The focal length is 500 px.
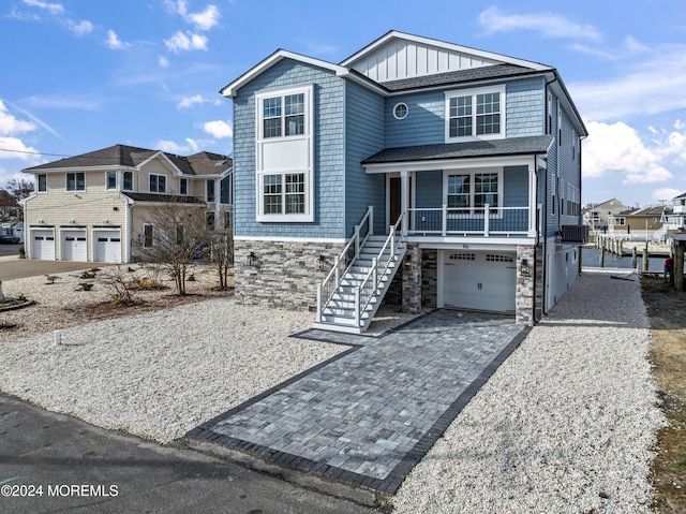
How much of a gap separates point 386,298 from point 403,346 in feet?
17.3

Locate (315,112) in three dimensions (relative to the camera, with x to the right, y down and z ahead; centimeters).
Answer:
(-84, -447, 1545)

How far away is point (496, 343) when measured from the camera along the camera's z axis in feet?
39.1

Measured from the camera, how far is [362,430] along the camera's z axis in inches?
280

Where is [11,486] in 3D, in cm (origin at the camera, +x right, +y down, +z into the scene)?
(-379, 262, 571)

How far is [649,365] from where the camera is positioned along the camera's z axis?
1016 centimetres

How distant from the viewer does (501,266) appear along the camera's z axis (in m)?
15.9

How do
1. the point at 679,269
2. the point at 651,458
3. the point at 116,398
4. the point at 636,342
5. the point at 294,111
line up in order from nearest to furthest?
1. the point at 651,458
2. the point at 116,398
3. the point at 636,342
4. the point at 294,111
5. the point at 679,269

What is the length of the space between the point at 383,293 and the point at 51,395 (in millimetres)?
8384

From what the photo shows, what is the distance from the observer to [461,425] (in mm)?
7230

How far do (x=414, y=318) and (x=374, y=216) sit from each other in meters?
3.87

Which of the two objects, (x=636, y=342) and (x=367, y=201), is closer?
(x=636, y=342)

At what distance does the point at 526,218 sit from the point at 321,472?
11.7 metres

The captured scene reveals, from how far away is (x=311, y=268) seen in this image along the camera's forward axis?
51.8 feet

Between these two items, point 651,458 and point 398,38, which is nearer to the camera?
point 651,458

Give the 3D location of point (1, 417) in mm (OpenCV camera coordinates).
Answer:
(-5230, 2463, 7660)

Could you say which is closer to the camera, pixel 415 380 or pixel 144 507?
pixel 144 507

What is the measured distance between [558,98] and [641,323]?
27.4 feet

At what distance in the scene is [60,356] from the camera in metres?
10.8

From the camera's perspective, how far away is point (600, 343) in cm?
1191

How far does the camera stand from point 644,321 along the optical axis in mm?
14656

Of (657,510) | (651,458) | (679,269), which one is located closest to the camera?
(657,510)

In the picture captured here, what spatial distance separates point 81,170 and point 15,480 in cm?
3092
